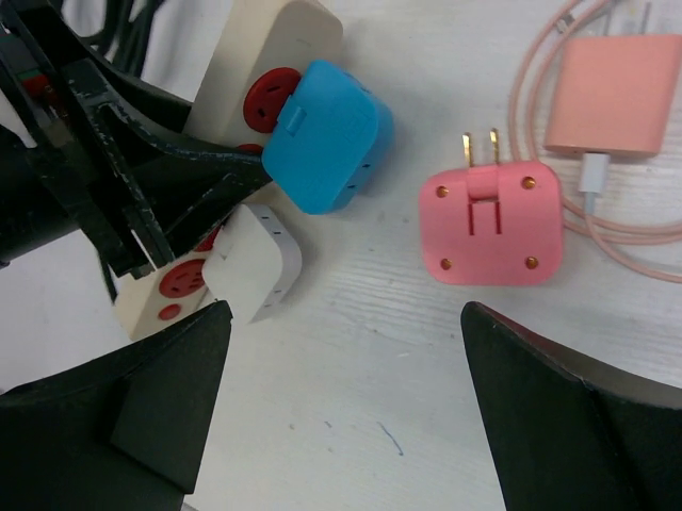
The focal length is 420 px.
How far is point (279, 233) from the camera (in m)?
0.24
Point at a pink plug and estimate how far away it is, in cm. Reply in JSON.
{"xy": [490, 224], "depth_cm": 19.5}
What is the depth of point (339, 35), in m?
0.21
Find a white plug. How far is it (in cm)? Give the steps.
Position in the image: (250, 261)
Opposite edges: (220, 231), (283, 294)
Size in pixels = √((283 - 220)² + (294 - 231)²) = 89 px
True size ≈ 5.5 cm
Depth = focal length × true size / size in pixels = 420 × 5.5 / 89 = 26.0 cm
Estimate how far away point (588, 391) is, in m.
0.07
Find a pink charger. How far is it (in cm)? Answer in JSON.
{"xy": [618, 89], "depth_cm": 15.8}
